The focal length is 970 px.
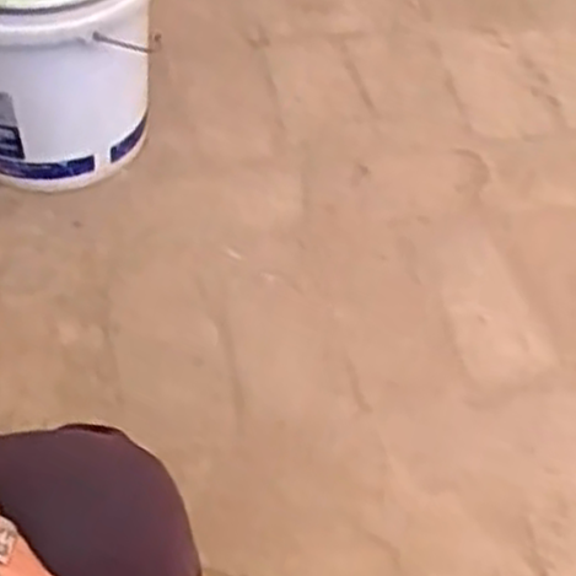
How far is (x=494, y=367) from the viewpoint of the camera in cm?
99.3

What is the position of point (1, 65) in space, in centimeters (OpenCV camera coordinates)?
(-28.6, -22.2, 96.9)

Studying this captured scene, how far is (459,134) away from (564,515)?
0.52 m

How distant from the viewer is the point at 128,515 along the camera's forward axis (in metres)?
0.42

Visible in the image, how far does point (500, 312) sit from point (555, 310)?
6.3 centimetres

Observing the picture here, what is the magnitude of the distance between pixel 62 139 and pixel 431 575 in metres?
0.59

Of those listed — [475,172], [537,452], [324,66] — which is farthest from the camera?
[324,66]

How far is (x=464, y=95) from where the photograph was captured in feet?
4.26

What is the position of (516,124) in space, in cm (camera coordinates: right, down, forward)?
(29.5, -21.1, 125.5)

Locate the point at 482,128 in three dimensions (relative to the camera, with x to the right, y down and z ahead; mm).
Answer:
(252, -208, 1265)

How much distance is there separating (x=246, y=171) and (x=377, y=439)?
386 mm

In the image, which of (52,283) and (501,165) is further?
(501,165)

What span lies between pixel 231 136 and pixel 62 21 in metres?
0.32

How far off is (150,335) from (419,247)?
1.044ft

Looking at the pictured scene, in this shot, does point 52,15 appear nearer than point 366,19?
Yes

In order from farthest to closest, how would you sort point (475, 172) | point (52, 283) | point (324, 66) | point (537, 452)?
point (324, 66)
point (475, 172)
point (52, 283)
point (537, 452)

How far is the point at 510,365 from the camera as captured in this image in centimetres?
99.8

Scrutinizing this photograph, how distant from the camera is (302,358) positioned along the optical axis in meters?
0.98

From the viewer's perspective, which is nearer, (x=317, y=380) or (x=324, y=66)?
(x=317, y=380)

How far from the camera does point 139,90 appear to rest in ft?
3.49

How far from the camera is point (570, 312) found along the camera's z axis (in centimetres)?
104.6

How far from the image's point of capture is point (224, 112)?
125.1 cm

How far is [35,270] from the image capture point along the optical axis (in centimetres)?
105.5
